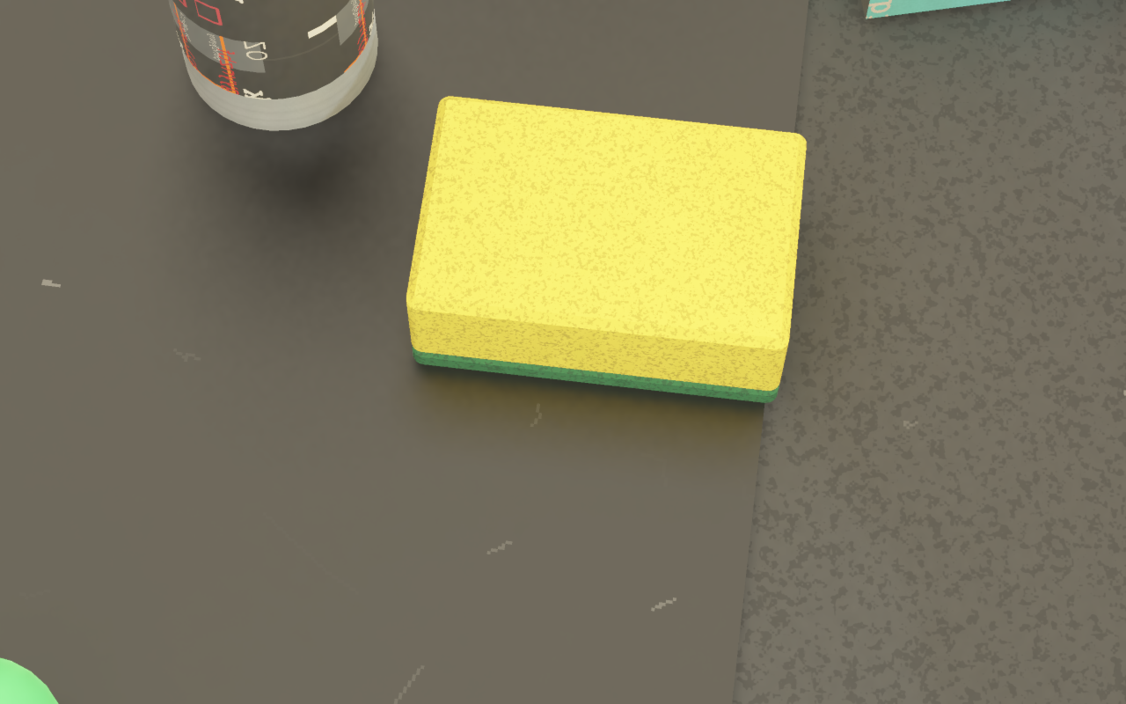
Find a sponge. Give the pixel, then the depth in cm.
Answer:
(607, 249), 53.1 cm

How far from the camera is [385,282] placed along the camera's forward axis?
22.19 inches

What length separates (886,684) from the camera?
20.61 inches

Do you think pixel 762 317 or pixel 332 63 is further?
pixel 332 63

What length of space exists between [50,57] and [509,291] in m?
0.147

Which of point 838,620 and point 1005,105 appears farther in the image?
point 1005,105

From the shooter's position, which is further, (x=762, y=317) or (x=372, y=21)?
(x=372, y=21)

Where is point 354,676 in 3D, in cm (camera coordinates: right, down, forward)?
(-4.7, 7.2, 52.2)

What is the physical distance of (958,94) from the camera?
58.9cm

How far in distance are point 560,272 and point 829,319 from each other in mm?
73

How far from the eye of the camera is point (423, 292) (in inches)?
20.73

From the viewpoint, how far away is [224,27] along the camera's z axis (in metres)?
0.541

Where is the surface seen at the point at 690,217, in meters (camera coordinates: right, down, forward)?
(0.029, -0.031, 0.535)

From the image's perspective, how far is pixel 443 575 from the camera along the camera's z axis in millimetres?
532

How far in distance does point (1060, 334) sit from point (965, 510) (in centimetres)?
5.2

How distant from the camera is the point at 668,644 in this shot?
0.525 metres

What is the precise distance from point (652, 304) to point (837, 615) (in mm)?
82

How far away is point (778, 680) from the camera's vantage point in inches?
20.62
